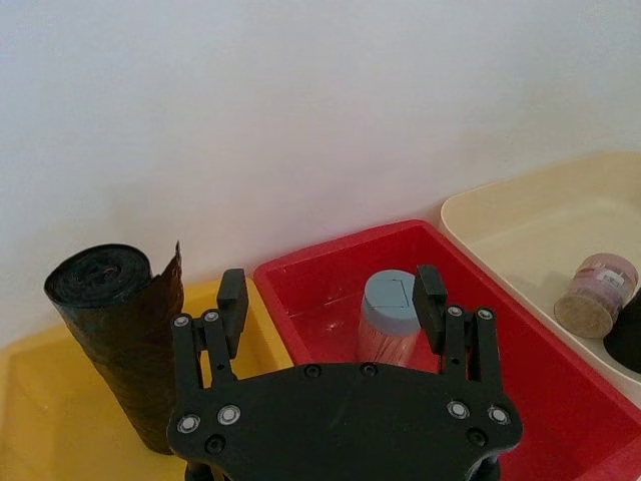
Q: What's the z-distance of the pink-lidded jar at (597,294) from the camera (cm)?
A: 36 cm
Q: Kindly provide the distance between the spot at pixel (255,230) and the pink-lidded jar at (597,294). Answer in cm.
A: 31 cm
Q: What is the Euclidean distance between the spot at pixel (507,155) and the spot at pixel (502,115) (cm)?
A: 5 cm
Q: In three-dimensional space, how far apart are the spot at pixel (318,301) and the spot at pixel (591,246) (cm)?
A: 35 cm
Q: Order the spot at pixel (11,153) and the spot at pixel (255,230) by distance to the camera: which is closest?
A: the spot at pixel (11,153)
